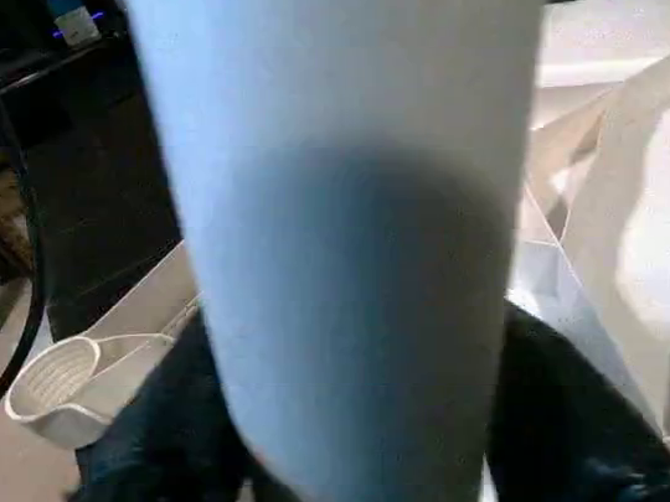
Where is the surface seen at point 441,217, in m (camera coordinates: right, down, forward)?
(0.012, -0.004, 0.054)

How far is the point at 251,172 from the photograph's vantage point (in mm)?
51

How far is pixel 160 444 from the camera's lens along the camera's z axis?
62mm

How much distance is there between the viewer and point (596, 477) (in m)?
0.061

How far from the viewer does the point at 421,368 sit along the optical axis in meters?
0.062

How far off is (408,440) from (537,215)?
0.278 m

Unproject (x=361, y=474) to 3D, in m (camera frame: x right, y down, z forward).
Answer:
(0.004, 0.031, 0.067)

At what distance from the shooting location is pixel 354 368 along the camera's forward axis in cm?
6.0

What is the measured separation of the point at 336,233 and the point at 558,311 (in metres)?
0.233

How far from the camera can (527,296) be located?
0.266m

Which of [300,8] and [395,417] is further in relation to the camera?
[395,417]

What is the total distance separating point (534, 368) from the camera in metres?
0.077

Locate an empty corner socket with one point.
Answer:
(60, 384)

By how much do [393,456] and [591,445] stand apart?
26mm

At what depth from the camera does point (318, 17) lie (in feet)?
0.144

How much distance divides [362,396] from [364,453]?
10mm
